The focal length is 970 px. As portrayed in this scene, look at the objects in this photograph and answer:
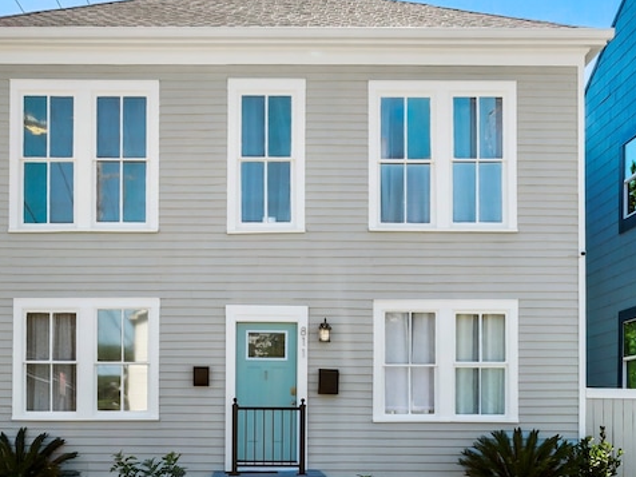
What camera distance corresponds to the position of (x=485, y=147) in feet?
40.4

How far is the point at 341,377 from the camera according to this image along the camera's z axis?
11.9 metres

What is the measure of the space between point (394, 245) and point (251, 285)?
183 cm

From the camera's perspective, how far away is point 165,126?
12.1m

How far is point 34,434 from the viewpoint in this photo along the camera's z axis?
11796 mm

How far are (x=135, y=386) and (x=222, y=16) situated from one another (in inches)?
190

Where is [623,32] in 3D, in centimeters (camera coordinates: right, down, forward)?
(517, -348, 1662)

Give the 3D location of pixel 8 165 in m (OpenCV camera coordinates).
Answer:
(-3.83, -0.91, 11.96)

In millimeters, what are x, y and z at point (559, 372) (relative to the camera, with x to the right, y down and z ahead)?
(2966, 1644, 12099)

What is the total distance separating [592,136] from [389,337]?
25.2ft

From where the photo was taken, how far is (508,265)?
12139 millimetres

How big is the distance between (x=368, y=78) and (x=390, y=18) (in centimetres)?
107

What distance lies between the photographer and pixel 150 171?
473 inches

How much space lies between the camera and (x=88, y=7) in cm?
1310

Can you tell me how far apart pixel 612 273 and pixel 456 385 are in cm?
551

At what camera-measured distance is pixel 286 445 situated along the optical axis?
1189 cm

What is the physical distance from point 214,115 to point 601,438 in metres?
6.19

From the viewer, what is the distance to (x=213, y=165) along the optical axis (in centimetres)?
1203
